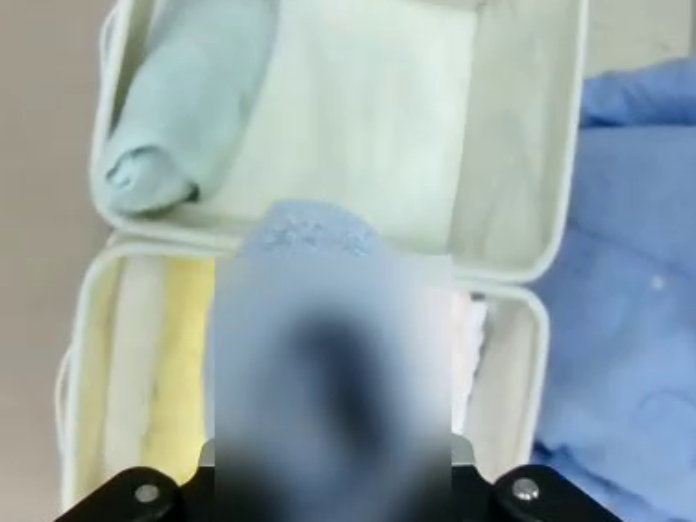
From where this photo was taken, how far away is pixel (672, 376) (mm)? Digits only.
451
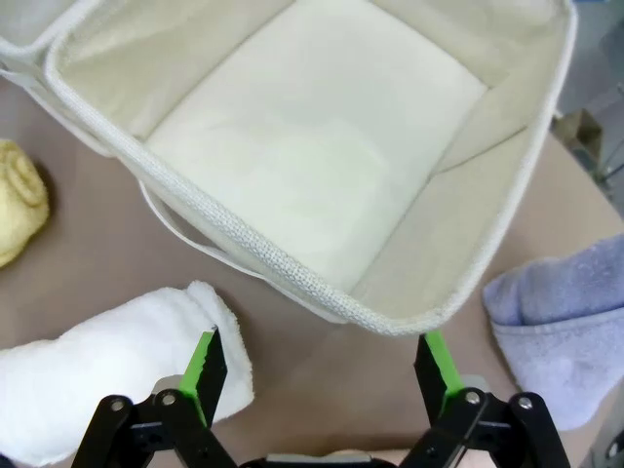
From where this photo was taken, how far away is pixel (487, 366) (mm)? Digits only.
265
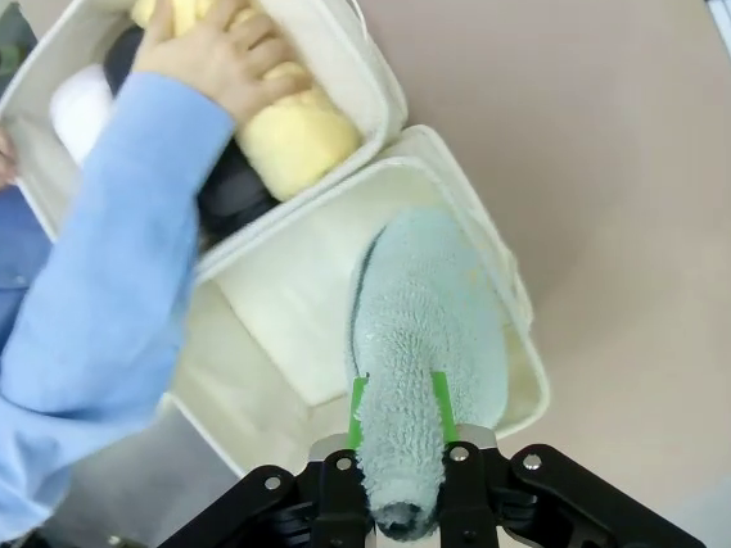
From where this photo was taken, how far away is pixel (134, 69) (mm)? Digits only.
272
